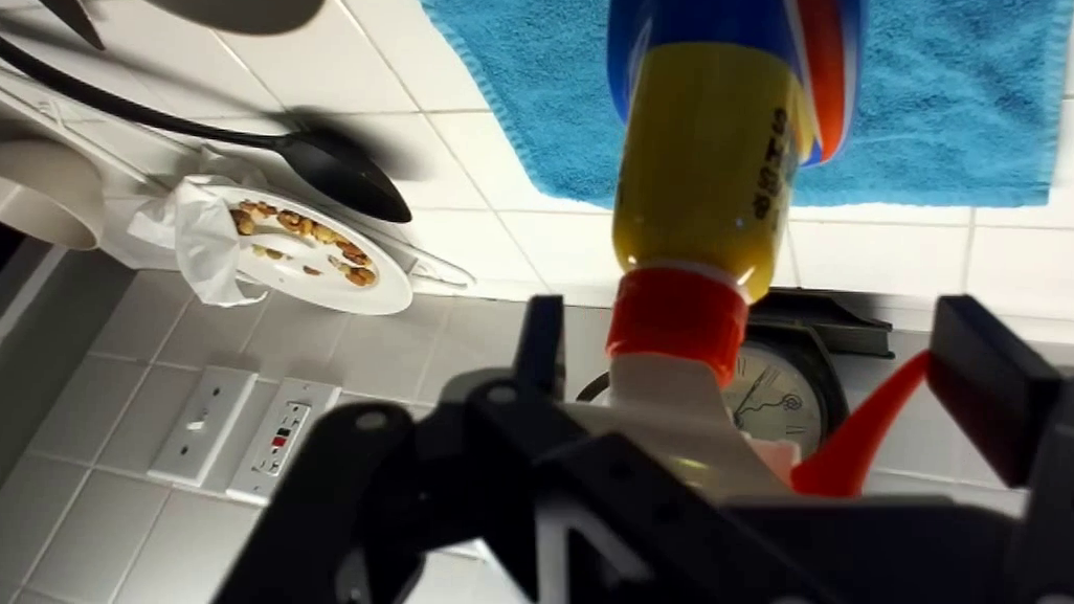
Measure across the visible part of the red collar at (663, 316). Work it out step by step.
True size: about 3.1 cm
Edge pixels: (615, 304), (744, 338)
Apparent size = sqrt((744 - 615)^2 + (338 - 304)^2) = 133 px
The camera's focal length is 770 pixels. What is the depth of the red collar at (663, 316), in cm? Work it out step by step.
Depth = focal length * true size / apparent size = 770 * 3.1 / 133 = 17.9 cm
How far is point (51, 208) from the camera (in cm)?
74.7
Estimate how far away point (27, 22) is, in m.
0.556
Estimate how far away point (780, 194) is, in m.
0.187
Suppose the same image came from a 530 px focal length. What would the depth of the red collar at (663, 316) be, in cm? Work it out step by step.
Depth = focal length * true size / apparent size = 530 * 3.1 / 133 = 12.4 cm
